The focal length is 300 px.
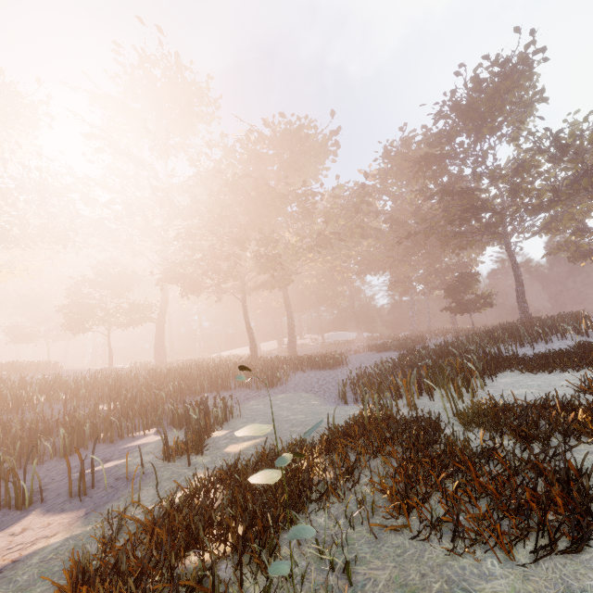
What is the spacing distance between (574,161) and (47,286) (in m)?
68.2

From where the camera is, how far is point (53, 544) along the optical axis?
479cm

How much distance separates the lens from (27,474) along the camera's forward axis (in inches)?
365

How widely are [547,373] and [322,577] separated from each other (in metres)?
11.1

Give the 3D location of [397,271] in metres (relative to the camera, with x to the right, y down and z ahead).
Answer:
(19.74, -4.96, 57.69)

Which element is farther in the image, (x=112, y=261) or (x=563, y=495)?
(x=112, y=261)

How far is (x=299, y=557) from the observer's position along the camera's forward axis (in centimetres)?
357

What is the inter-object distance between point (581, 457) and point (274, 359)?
27510 mm

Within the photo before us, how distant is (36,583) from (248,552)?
117 inches

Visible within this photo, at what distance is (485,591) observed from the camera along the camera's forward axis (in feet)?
8.93

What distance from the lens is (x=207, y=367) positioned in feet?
86.2

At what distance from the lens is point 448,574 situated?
9.72 feet

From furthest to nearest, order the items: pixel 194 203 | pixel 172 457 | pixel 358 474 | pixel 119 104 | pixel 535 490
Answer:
1. pixel 119 104
2. pixel 194 203
3. pixel 172 457
4. pixel 358 474
5. pixel 535 490

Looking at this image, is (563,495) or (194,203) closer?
(563,495)

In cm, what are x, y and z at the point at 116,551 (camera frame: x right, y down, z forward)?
(-237, 335, 389)

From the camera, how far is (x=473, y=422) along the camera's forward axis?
650 centimetres

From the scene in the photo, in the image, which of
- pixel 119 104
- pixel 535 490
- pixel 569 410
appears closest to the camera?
pixel 535 490

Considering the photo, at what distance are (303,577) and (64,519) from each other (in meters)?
5.29

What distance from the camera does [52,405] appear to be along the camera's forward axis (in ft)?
50.4

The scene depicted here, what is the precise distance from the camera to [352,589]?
9.87 feet

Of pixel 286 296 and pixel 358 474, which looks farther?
pixel 286 296

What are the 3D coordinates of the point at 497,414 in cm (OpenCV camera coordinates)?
(450, 265, 665)

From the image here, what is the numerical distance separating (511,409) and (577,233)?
129 ft
